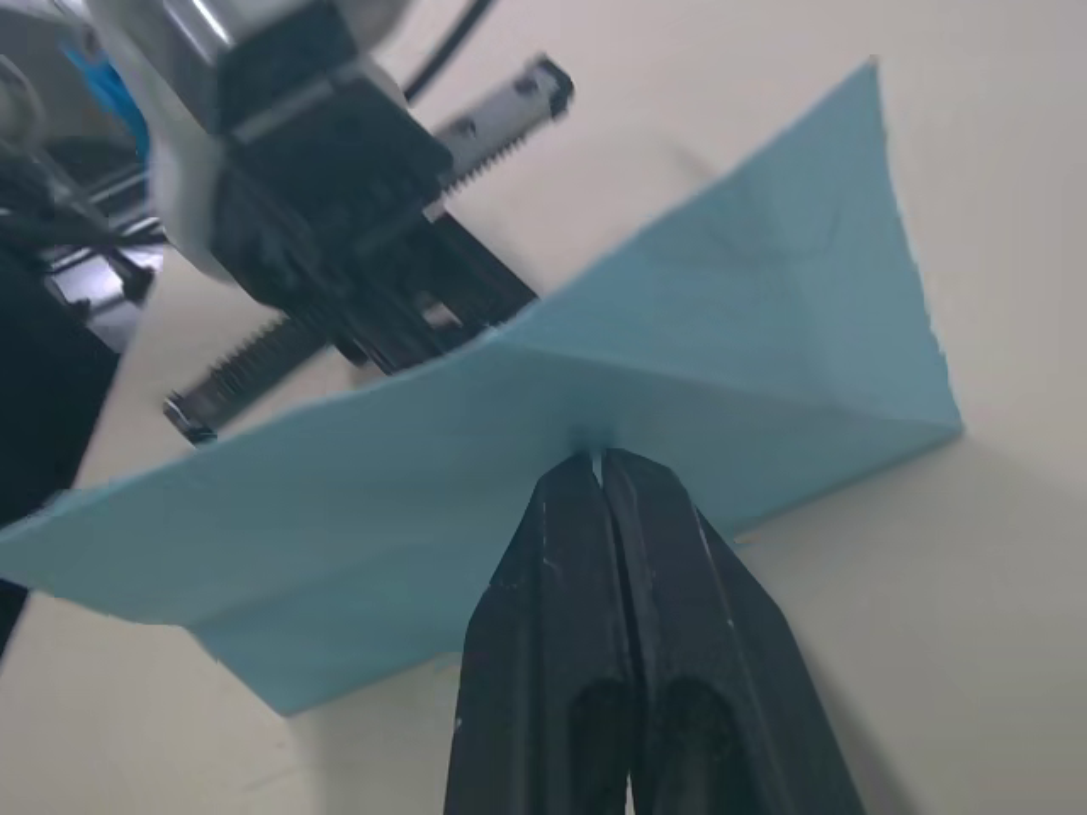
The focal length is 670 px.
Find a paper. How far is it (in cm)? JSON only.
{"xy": [749, 347], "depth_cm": 9.2}
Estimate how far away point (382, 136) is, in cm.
13.9
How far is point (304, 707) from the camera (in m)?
0.136
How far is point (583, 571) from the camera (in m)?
0.066
